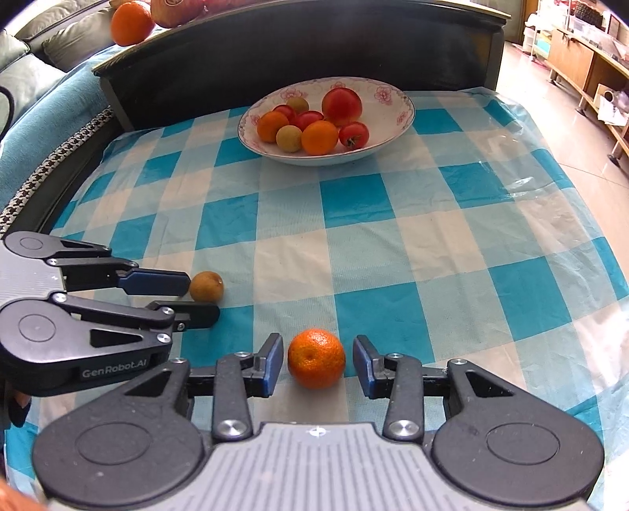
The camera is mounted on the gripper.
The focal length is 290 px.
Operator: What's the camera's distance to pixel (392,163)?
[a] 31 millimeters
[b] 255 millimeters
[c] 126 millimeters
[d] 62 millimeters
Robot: b
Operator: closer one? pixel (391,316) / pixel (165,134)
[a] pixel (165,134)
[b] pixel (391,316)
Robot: b
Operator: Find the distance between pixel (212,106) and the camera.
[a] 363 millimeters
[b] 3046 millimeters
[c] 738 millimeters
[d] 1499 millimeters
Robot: a
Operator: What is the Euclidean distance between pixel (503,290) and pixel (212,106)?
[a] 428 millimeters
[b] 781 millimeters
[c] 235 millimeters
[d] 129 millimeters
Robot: a
